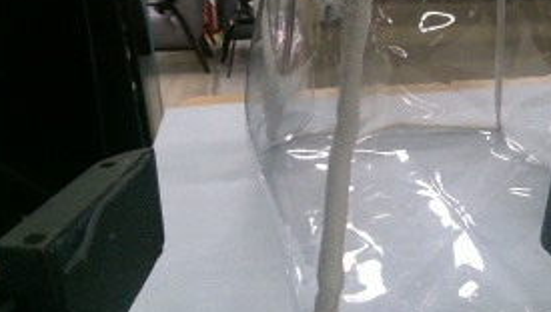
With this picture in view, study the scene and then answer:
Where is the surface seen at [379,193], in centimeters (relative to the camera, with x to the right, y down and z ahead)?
(6.9, 2.5, 28.5)

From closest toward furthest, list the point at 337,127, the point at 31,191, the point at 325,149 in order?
the point at 337,127 → the point at 325,149 → the point at 31,191

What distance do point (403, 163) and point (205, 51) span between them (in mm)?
3007

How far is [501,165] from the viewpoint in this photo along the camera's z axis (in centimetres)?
31.7

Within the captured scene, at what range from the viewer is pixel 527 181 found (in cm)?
29.4

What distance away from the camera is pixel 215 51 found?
331.5 centimetres

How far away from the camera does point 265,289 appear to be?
0.21 metres

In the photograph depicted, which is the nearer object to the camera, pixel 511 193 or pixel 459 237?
pixel 459 237

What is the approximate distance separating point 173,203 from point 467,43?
1.080 feet

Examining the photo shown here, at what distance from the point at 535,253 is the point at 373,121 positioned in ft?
0.66

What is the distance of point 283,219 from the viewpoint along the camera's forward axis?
26.1cm

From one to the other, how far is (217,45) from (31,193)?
2574 mm

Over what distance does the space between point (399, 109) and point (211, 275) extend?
0.28 meters

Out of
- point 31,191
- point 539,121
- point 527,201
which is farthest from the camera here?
point 31,191

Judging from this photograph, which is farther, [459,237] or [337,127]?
[459,237]

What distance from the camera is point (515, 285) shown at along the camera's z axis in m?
0.20

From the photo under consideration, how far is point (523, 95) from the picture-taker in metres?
0.45

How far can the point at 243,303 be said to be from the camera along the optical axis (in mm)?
202

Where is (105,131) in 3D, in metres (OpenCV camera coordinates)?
(-0.431, -0.063, 1.140)

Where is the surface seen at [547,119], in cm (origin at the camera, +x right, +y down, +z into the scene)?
(26.0, -3.5, 39.6)

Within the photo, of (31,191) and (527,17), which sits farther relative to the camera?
(31,191)

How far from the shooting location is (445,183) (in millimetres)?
295

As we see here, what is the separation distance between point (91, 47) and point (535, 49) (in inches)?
37.16
